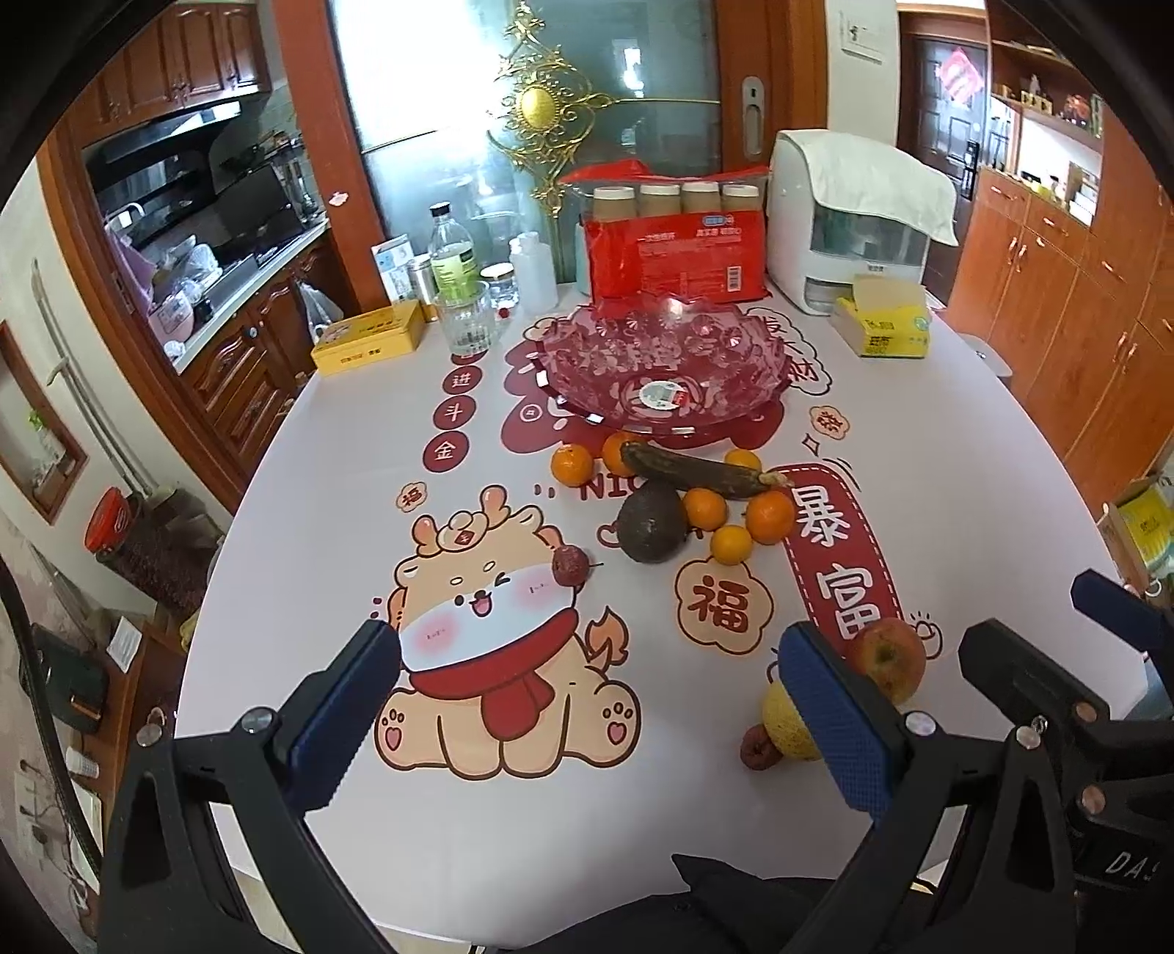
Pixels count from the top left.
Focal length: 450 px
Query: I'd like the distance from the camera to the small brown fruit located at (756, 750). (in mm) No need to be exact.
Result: 248 mm
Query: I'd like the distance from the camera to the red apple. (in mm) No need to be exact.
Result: 242 mm
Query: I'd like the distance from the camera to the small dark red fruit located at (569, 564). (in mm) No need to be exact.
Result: 353 mm
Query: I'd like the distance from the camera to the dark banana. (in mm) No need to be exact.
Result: 386 mm
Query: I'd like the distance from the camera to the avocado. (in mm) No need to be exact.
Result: 342 mm
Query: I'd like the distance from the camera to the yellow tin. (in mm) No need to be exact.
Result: 609 mm
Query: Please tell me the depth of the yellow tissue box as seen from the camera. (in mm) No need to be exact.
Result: 500 mm
